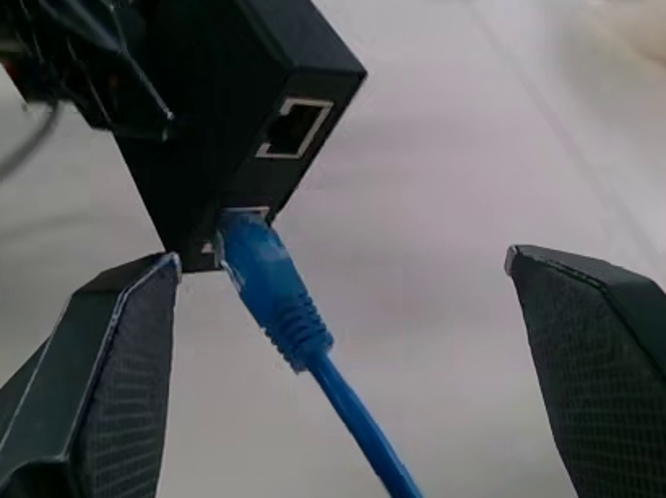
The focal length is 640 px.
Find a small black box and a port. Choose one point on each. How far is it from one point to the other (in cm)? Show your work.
Small black box: at (242, 55), depth ~ 11.9 cm
Port: at (289, 137), depth ~ 12.2 cm
Difference in the image plane ~ 1.7 cm
Depth difference = 12.2 - 11.9 = 0.3 cm
Total distance = sqrt(difference in the image plane**2 + depth difference**2) = sqrt(1.7**2 + 0.3**2) = 1.7 cm
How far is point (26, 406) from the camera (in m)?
0.06
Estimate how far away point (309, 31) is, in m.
0.12
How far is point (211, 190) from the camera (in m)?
0.13
